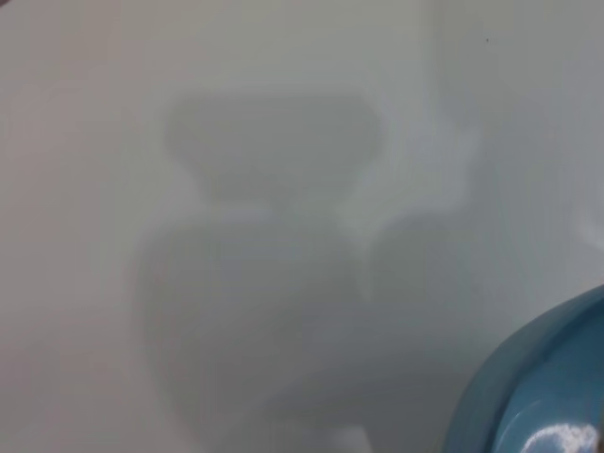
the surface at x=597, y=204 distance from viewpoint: 27cm
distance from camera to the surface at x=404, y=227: 27cm
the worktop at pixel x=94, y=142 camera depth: 28cm
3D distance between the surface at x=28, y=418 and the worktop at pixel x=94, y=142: 13cm
